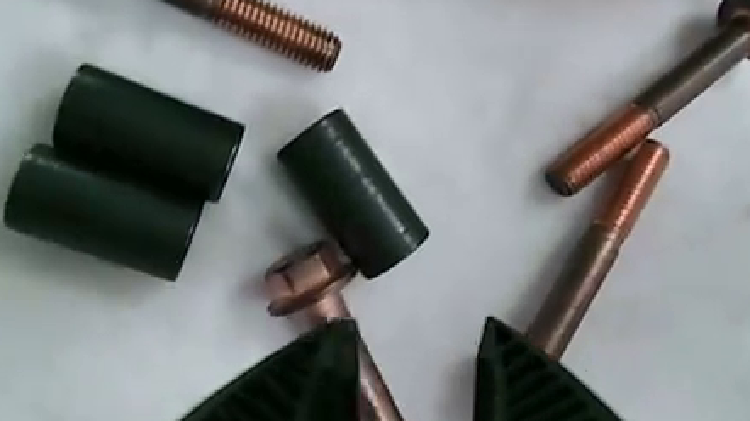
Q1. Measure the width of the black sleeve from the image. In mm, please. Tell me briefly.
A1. Probably around 18 millimeters.

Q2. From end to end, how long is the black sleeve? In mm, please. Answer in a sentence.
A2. I'd say 34 millimeters.

